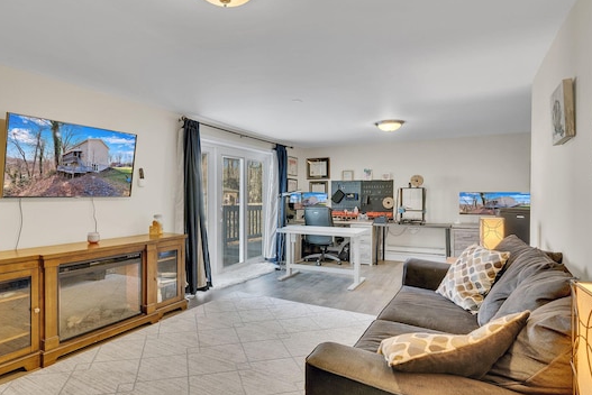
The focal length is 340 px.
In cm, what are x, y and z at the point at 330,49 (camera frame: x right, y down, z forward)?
(23, -102, 239)

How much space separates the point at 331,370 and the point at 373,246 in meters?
5.21

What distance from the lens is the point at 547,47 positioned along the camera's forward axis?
8.02ft

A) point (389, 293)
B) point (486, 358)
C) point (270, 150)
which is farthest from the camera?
point (270, 150)

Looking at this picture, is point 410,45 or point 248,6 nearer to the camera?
point 248,6

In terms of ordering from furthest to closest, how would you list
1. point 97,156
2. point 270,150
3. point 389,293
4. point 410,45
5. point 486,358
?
point 270,150 → point 389,293 → point 97,156 → point 410,45 → point 486,358

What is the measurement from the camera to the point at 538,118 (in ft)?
9.66

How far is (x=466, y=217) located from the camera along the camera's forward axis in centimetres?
608

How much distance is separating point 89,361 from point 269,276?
3.03 metres

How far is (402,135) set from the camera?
229 inches

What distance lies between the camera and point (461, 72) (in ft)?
9.48

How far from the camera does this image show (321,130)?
5.31 metres

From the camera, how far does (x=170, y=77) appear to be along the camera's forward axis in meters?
2.86

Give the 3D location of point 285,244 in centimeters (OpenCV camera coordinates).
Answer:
(-18, 76, 563)

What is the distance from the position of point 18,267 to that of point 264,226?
14.0 feet

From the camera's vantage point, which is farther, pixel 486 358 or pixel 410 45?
pixel 410 45

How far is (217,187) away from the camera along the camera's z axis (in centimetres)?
514

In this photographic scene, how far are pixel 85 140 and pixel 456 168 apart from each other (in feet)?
18.6

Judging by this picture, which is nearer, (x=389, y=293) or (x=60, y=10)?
(x=60, y=10)

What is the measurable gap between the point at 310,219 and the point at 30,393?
4.15 metres

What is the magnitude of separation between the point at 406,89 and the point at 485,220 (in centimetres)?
143

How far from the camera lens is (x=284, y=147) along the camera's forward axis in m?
6.49

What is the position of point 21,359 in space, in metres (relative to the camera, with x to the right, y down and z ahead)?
(-1.93, 1.14, 2.29)
